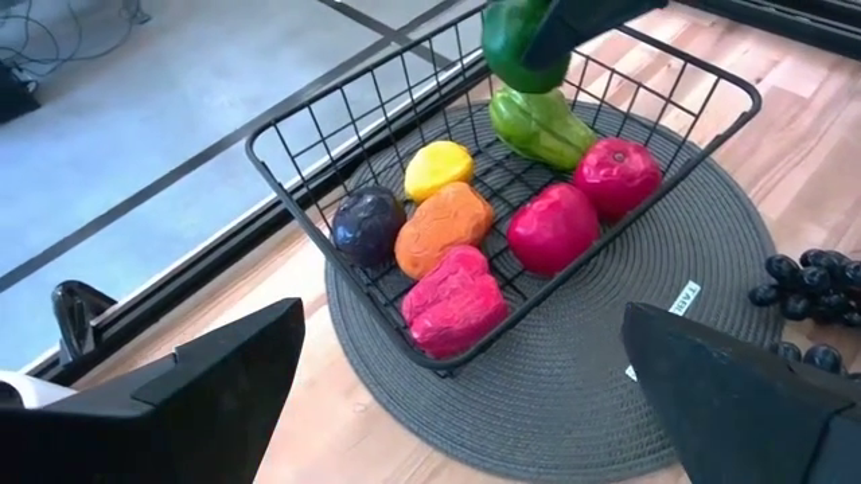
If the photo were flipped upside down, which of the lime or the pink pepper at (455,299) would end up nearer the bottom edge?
the lime
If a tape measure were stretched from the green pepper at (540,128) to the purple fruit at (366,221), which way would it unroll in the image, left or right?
left
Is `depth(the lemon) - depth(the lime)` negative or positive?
positive
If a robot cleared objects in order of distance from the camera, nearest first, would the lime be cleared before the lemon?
yes
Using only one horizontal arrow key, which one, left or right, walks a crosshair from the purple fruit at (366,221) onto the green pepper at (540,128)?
right
